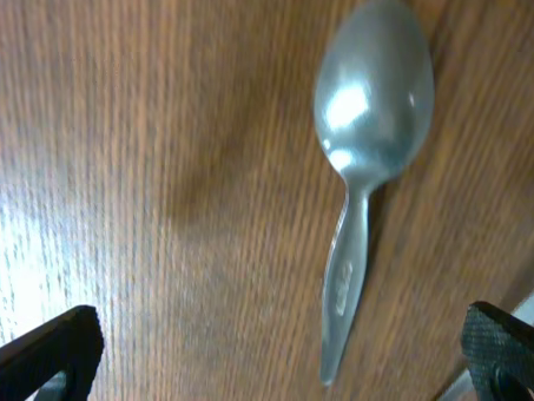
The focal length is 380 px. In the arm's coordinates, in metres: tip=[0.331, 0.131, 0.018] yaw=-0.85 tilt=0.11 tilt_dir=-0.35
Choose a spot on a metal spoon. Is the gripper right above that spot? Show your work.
Metal spoon: pixel (374, 89)
Going straight down, the gripper lands at: (273, 259)
Gap right in the picture ~ 0.024 m
Gap up in the picture ~ 0.055 m
Picture right, in the arm's axes = (cos(yaw), sin(yaw)) = (cos(-0.85), sin(-0.85)) = (0.660, -0.751)
Picture up, in the arm's axes = (-sin(yaw), cos(yaw)) = (0.751, 0.660)
Move = gap right * picture right + gap up * picture up = 0.024 * (0.660, -0.751) + 0.055 * (0.751, 0.660) = (0.057, 0.018) m
Target = tip + move = (0.331, 0.131) + (0.057, 0.018) = (0.388, 0.149) m
Length of the move = sqrt(0.057**2 + 0.018**2) = 0.060 m
Lined up (within 0.02 m)? 0.060 >= 0.02, so no
